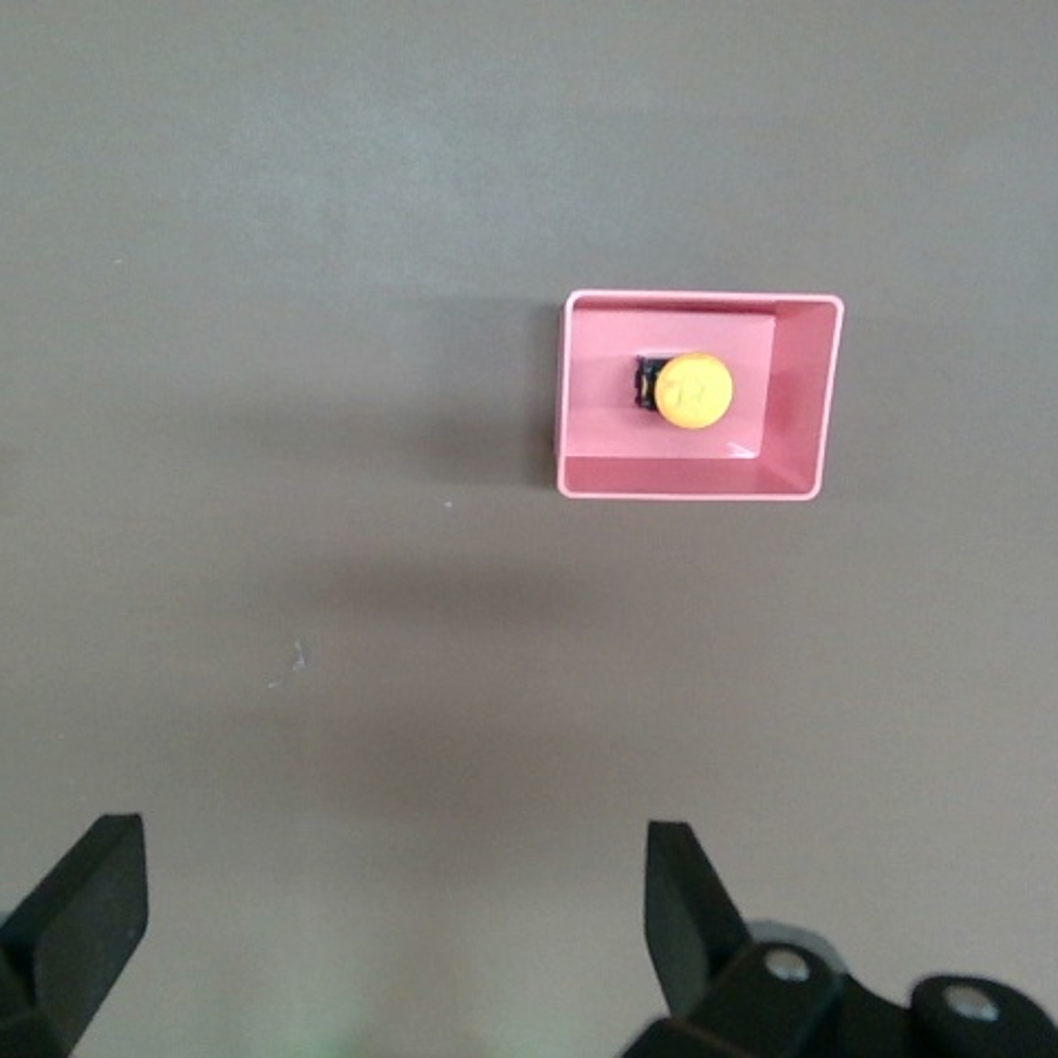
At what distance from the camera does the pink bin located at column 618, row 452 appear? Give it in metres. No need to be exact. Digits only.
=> 0.53
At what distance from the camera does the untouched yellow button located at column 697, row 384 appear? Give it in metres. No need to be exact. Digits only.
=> 0.44
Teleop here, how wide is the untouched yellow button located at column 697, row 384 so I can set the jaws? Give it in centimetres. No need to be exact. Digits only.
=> 4
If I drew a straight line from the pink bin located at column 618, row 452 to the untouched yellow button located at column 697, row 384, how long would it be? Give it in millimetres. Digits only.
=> 99
